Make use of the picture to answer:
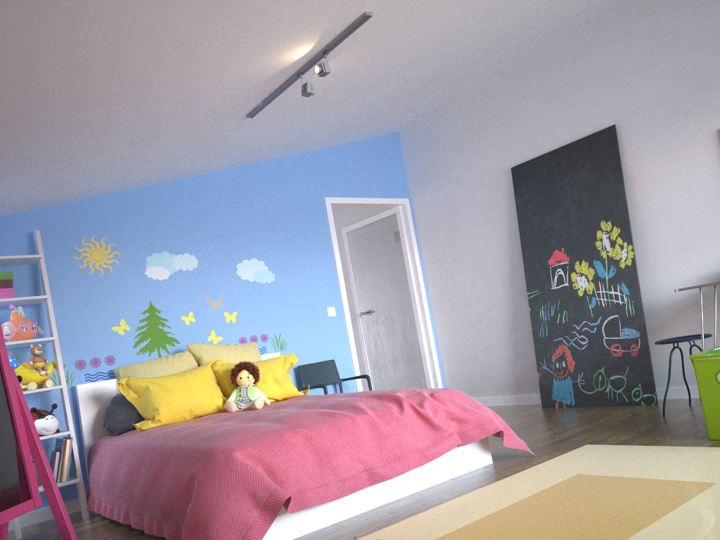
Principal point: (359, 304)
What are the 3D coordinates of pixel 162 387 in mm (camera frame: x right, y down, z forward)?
(-1232, 520, 3874)

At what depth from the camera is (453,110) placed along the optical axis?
576 cm

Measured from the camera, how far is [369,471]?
2.79 metres

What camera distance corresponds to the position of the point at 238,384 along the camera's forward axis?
4.07m

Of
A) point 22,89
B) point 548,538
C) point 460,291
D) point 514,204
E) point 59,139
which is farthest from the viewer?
point 460,291

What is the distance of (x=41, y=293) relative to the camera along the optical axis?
4118 mm

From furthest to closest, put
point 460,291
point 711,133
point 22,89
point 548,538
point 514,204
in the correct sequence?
point 460,291 > point 514,204 > point 711,133 > point 22,89 > point 548,538

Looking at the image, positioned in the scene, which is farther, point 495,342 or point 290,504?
point 495,342

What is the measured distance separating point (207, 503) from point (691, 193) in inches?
144

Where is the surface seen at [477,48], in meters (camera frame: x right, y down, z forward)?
(0.79, -1.73, 4.21)

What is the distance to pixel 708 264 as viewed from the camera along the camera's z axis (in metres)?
4.14

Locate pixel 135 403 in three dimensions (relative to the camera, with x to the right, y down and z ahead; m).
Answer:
(-1.41, 0.62, 3.91)

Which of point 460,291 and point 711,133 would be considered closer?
point 711,133

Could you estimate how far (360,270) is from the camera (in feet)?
22.3

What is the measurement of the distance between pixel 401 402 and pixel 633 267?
228 cm

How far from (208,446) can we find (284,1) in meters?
1.85

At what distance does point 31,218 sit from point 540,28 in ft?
12.1

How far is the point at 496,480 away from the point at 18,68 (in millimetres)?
2618

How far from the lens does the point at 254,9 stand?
2.43 m

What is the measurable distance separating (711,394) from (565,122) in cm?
263

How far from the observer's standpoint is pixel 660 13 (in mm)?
4229

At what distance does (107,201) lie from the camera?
447 centimetres

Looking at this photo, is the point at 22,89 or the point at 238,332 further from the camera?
the point at 238,332
